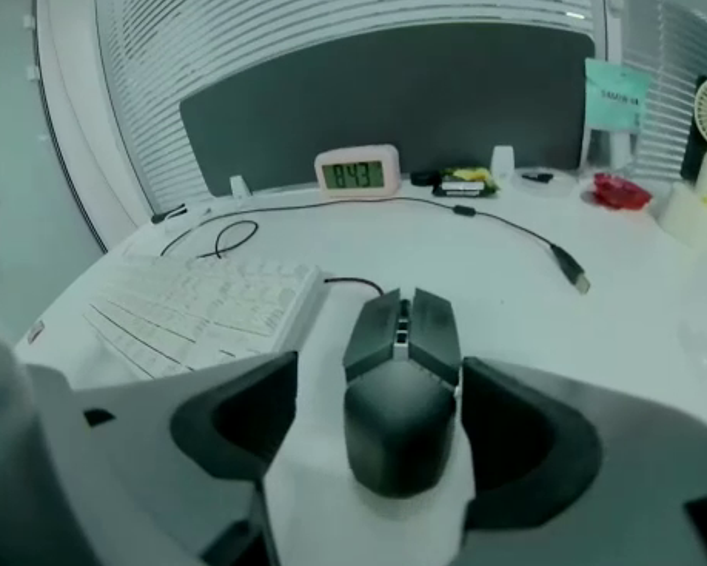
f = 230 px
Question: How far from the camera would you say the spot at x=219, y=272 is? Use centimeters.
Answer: Maybe 20.9 cm.

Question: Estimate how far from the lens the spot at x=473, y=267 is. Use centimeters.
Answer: Its depth is about 19.8 cm.

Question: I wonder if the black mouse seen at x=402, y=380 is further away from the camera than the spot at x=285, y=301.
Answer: no

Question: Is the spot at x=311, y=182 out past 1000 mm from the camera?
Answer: no

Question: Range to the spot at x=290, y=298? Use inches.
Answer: It's 6.7 in away.

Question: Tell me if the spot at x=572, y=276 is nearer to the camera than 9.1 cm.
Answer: no

